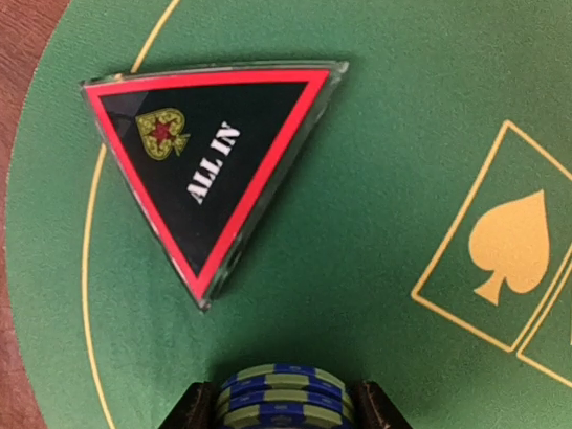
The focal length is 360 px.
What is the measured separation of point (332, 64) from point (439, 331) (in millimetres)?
76

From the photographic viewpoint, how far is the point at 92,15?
85 millimetres

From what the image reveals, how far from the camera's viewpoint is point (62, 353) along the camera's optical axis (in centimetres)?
9.8

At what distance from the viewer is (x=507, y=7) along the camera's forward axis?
3.08 inches

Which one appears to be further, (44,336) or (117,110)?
(44,336)

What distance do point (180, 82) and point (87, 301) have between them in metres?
0.070

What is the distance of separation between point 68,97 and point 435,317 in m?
0.123

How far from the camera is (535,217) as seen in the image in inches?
3.33

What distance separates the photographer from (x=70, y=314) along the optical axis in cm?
9.6

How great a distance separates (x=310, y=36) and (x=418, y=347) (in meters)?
0.089

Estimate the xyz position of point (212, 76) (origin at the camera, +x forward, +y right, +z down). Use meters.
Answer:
(0.076, -0.017, -0.031)

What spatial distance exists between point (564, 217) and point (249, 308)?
9.6 cm

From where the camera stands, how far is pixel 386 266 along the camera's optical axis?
0.089 meters

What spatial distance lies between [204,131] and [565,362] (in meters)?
0.135

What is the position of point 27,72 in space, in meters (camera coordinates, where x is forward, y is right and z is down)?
(0.090, -0.085, -0.047)

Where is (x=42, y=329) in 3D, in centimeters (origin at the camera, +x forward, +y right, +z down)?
(9.7, -8.3, 3.9)

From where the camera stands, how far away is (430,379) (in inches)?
3.61

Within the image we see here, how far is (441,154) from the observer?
85mm

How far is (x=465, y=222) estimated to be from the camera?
0.086m
